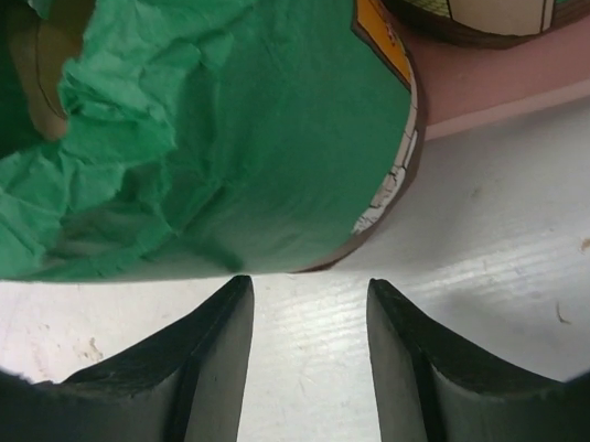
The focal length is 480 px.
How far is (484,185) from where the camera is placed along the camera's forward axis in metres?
0.197

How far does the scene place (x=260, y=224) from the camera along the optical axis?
0.361 ft

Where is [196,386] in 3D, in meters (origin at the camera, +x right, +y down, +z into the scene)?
(-0.016, 0.026, 0.077)

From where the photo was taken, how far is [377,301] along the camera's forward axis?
0.120m

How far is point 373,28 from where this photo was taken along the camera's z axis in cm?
11.8

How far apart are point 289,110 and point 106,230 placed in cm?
4.0

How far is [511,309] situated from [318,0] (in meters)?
0.147

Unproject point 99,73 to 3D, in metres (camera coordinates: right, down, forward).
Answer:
(-0.030, -0.023, 0.076)

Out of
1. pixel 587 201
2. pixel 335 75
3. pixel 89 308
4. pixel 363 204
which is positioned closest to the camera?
pixel 335 75

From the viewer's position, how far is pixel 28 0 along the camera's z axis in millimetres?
105

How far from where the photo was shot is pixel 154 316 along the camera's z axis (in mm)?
272

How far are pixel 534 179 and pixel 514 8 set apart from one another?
72mm

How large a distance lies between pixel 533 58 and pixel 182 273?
0.469 feet

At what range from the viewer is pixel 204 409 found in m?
0.082

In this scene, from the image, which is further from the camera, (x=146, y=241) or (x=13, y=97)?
(x=13, y=97)

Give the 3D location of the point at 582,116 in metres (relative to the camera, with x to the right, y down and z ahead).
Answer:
(0.113, -0.041, 0.182)

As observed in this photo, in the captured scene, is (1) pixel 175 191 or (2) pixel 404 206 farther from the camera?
(2) pixel 404 206

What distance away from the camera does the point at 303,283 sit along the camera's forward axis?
23.0 centimetres

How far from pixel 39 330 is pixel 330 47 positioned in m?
0.300

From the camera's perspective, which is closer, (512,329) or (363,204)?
(363,204)

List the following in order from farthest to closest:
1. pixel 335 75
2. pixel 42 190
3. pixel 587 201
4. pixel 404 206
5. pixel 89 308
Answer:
pixel 89 308 → pixel 404 206 → pixel 587 201 → pixel 335 75 → pixel 42 190

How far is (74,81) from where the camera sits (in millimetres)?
79
